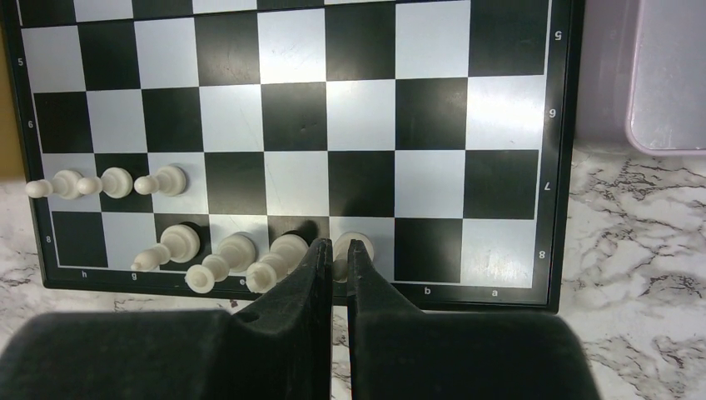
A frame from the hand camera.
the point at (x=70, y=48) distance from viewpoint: 180 mm
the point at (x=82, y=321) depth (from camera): 33 mm
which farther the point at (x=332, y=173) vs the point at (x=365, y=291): the point at (x=332, y=173)
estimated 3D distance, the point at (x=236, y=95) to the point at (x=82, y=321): 155 mm
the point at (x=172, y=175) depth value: 178 mm
